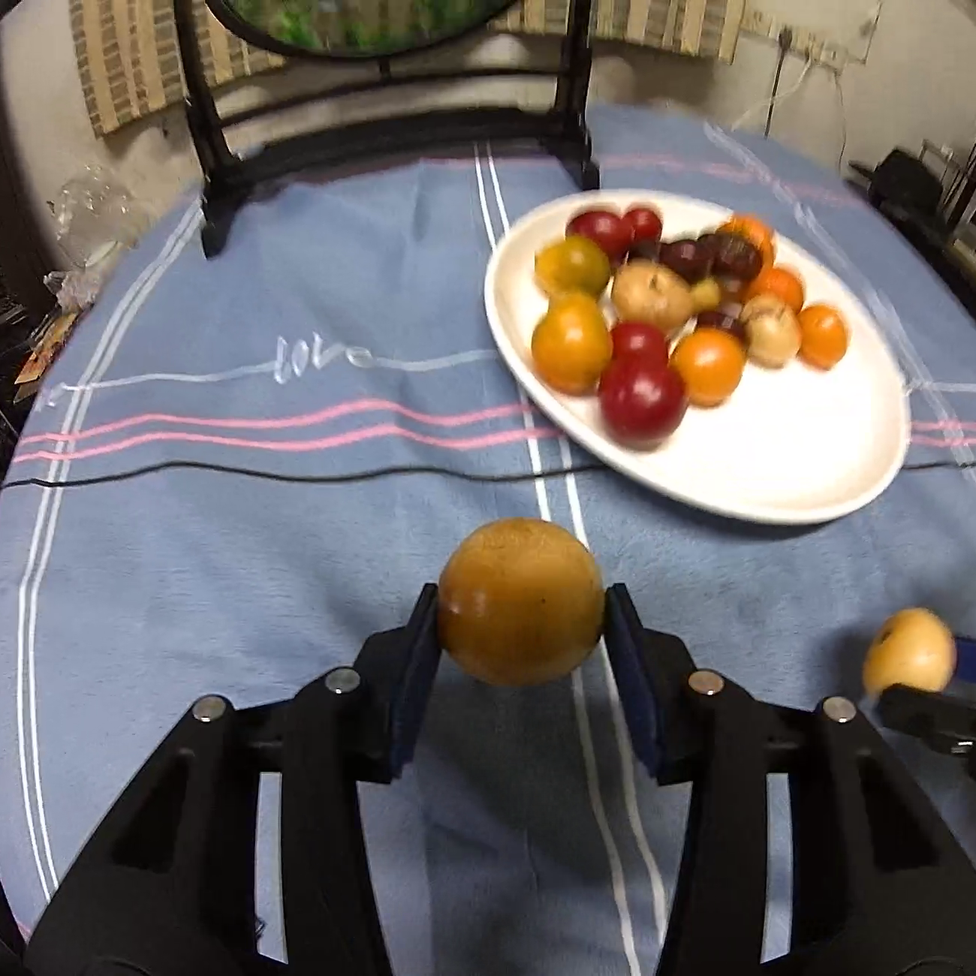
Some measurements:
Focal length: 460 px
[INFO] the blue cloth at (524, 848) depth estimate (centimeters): 12.2
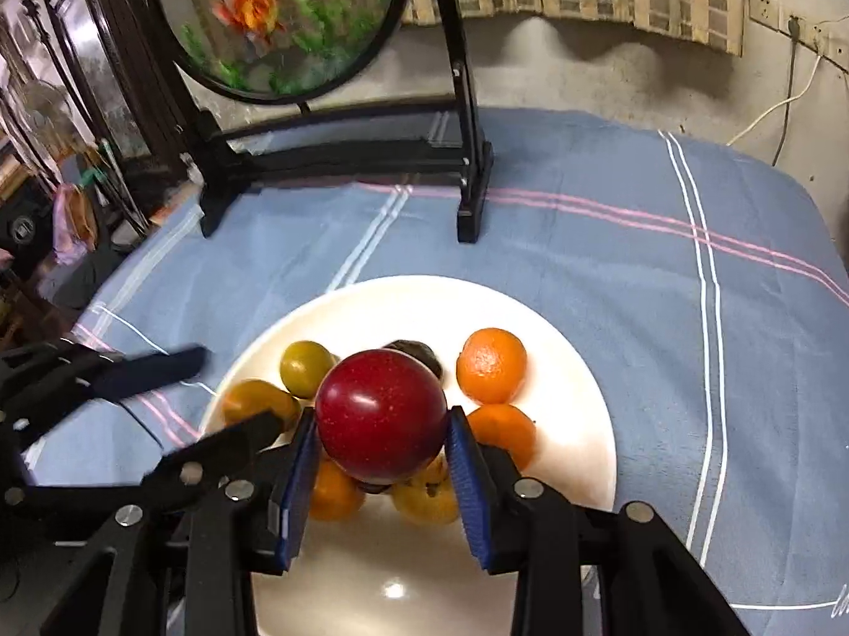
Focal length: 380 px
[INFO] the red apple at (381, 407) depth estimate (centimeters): 9.8
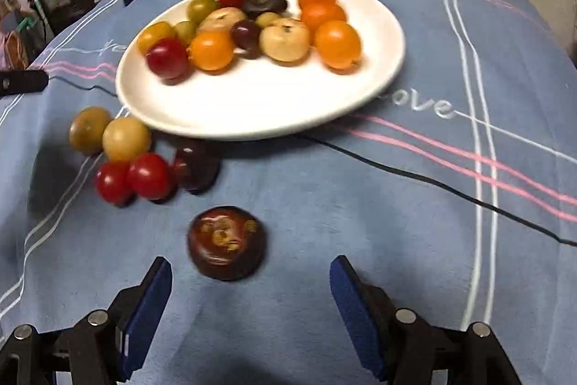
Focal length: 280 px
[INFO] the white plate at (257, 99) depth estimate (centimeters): 20.5
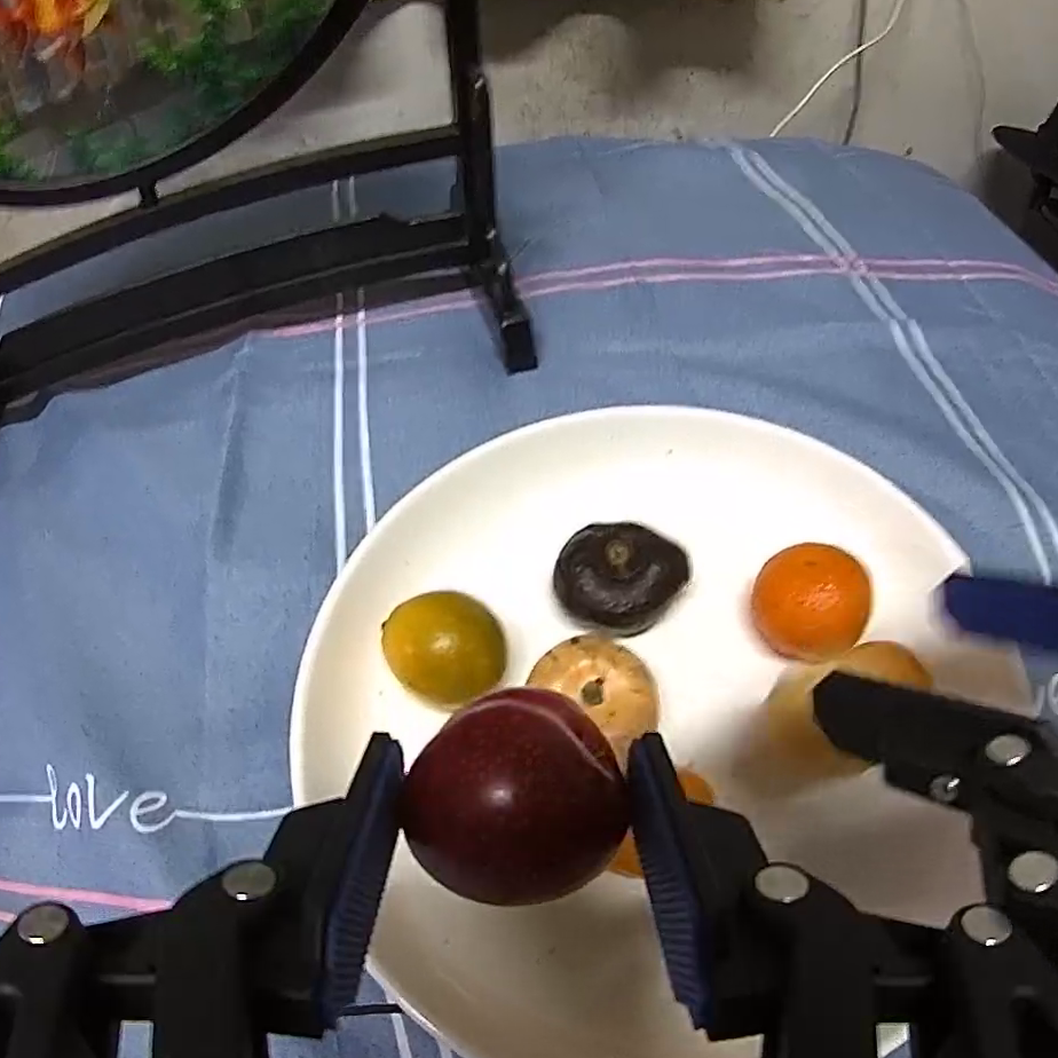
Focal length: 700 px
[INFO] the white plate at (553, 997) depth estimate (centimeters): 18.1
